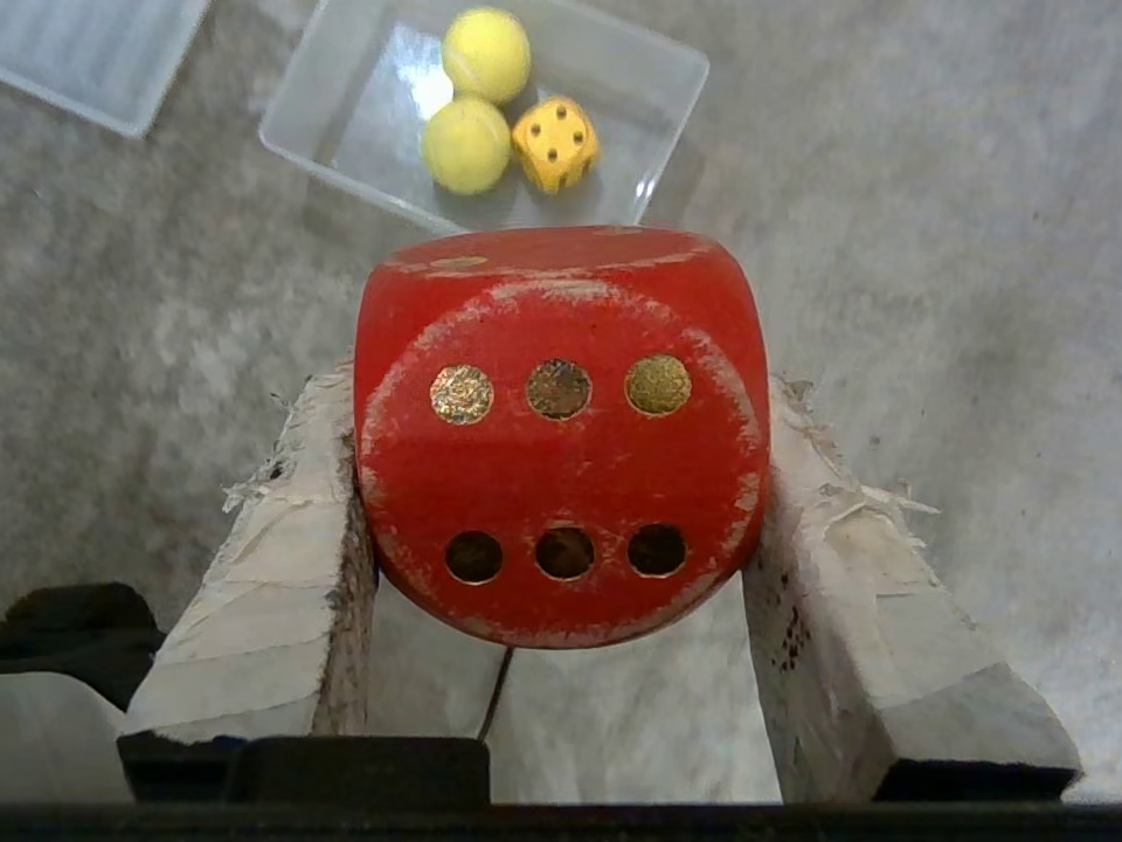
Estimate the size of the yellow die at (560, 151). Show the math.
Physical size ≈ 6.0 cm
Endpoints: (537, 105), (576, 183)
Apparent size = √((576 − 537)² + (183 − 105)²) = 87 px
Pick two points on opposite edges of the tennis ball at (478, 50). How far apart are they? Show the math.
Physical size ≈ 6.5 cm
Endpoints: (443, 41), (530, 65)
Apparent size = √((530 − 443)² + (65 − 41)²) = 90 px
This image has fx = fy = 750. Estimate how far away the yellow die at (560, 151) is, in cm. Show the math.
Distance = focal length × physical size / apparent size = 750 × 6.0 / 87 = 51.7 cm
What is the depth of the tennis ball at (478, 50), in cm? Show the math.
Distance = focal length × physical size / apparent size = 750 × 6.5 / 90 = 54.2 cm
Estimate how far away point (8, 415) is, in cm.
61.2
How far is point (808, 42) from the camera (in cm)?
57.7
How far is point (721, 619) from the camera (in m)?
0.568
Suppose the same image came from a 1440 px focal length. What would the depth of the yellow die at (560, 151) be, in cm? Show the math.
Distance = focal length × physical size / apparent size = 1440 × 6.0 / 87 = 99.3 cm
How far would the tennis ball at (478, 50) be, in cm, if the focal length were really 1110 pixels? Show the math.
Distance = focal length × physical size / apparent size = 1110 × 6.5 / 90 = 80.2 cm
